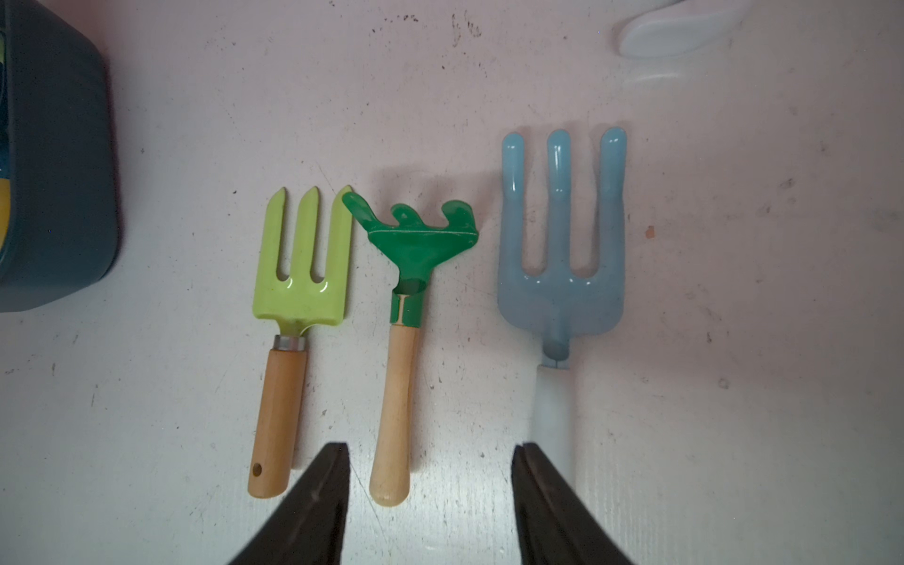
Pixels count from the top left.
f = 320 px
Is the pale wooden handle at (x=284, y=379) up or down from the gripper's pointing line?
down
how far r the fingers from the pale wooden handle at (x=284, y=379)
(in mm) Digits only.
139
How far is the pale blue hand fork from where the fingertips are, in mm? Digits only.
106
